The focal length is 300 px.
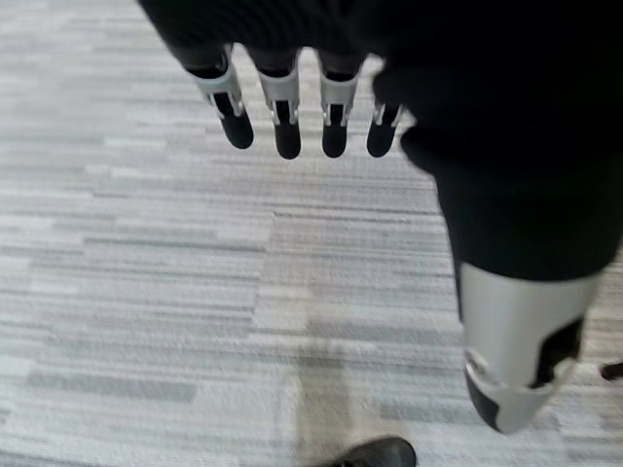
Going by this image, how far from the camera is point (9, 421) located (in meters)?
0.535

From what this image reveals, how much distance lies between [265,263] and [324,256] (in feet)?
0.456

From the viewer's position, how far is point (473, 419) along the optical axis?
525mm

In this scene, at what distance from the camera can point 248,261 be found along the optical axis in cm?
67.7

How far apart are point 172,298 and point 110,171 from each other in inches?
16.39

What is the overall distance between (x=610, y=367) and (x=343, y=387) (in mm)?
491

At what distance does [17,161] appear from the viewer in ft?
2.711

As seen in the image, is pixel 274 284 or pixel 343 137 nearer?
pixel 343 137

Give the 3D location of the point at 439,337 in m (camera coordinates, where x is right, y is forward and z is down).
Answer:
(0.242, 0.607, 0.175)

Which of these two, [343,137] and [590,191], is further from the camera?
[343,137]

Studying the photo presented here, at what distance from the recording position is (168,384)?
1.890 ft

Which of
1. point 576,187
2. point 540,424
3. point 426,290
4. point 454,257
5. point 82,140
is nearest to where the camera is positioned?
point 576,187

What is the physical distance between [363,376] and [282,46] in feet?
1.908

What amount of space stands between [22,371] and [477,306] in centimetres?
81.2

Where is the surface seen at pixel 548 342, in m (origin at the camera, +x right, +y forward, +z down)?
(0.063, 0.084, 0.026)

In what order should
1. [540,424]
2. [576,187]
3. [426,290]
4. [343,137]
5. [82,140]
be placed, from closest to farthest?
[576,187] < [343,137] < [540,424] < [426,290] < [82,140]

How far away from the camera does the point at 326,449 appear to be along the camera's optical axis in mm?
510

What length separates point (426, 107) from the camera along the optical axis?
2.43 inches

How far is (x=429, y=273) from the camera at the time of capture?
0.685 m

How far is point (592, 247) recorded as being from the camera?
69mm

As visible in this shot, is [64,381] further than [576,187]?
Yes

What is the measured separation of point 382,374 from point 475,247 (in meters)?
0.554

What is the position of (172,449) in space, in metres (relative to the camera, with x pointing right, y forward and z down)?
(-0.248, 0.521, 0.342)
